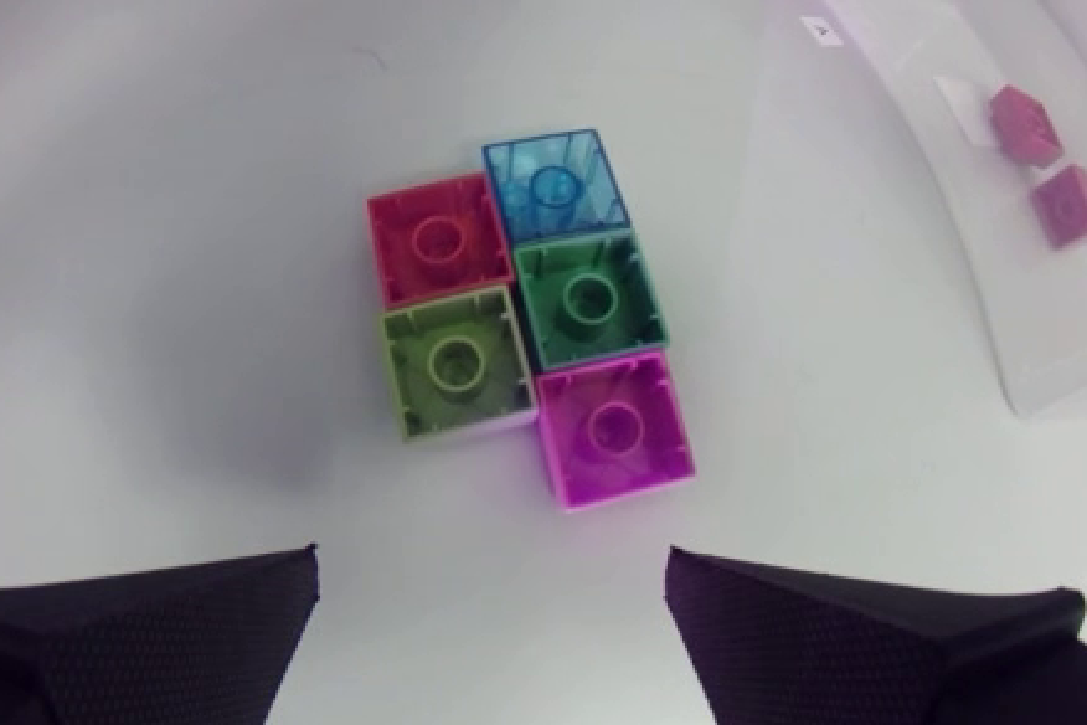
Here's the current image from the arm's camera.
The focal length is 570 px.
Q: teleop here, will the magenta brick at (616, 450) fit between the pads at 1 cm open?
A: no
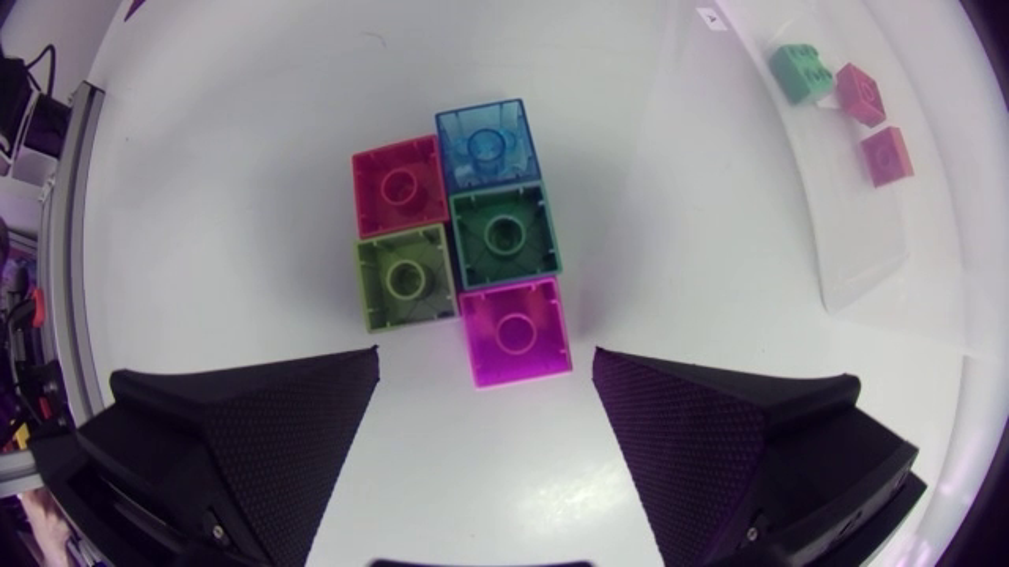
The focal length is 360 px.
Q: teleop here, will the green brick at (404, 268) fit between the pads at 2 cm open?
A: no
